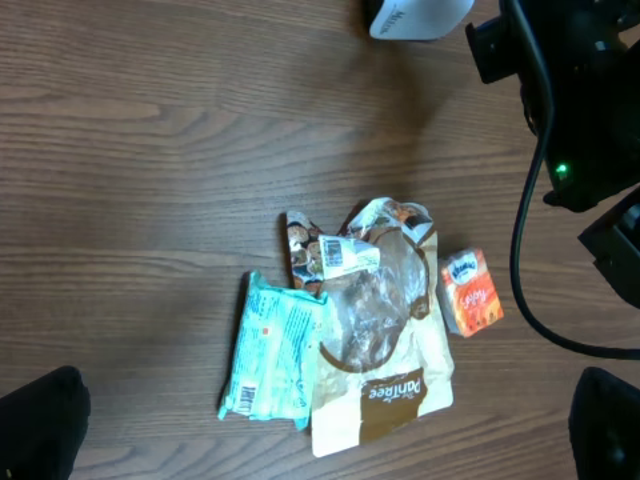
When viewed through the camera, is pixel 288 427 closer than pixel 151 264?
No

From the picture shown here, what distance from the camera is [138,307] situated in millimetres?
352

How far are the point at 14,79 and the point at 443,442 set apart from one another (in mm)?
501

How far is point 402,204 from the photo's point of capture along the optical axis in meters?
0.41

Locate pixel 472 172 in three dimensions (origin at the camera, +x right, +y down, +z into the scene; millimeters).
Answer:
(157, -69, 451)

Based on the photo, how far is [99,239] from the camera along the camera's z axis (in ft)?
1.13

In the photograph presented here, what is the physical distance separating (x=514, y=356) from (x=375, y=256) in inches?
8.40

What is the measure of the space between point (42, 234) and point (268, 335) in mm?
196

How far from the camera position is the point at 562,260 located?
0.48 m

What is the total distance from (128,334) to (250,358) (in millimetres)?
101

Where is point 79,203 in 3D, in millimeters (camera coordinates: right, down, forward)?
(-192, -29, 339)

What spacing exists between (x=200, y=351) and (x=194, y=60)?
0.817ft

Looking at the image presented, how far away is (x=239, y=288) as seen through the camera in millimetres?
377

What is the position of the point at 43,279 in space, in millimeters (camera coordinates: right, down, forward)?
(-217, 31, 331)

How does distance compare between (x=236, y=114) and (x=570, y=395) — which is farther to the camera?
(x=570, y=395)

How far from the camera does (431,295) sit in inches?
16.30

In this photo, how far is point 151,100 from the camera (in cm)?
35.7

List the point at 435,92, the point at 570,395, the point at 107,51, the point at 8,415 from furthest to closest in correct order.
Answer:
the point at 570,395, the point at 435,92, the point at 107,51, the point at 8,415

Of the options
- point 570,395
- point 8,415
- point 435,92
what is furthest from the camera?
point 570,395

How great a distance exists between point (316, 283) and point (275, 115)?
0.15 meters

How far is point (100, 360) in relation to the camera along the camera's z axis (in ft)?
1.12

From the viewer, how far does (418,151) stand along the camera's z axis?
432mm
